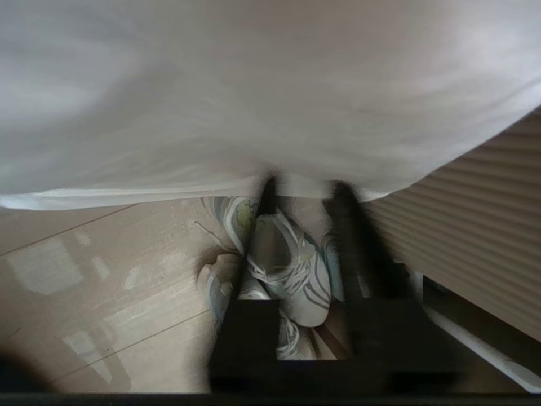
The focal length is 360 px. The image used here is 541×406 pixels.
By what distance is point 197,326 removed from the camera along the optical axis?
645 millimetres

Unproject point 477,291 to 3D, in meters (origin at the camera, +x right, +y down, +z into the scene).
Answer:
(0.193, 0.083, 0.336)

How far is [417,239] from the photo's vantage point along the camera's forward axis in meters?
0.400

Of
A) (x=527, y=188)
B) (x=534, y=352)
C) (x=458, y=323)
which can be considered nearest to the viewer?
(x=527, y=188)

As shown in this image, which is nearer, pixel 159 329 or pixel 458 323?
pixel 458 323

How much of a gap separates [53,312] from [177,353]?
21.1 cm

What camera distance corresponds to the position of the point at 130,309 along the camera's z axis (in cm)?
59.7

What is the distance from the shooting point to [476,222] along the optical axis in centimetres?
30.0

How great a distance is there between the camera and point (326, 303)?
2.059 feet

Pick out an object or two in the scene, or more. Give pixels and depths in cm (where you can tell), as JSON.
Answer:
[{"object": "wooden floor", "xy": [58, 282], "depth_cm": 54.9}, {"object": "duvet", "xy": [198, 101]}]

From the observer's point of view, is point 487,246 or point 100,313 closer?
point 487,246

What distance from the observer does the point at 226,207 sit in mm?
505

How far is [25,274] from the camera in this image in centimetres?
53.1

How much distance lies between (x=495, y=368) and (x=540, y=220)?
10.20 inches

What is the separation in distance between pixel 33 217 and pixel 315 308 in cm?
44.8

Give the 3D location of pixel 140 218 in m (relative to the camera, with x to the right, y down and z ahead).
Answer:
(-0.200, 0.024, 0.566)

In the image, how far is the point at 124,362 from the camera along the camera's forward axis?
61.5cm

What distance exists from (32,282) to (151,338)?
20.3 centimetres
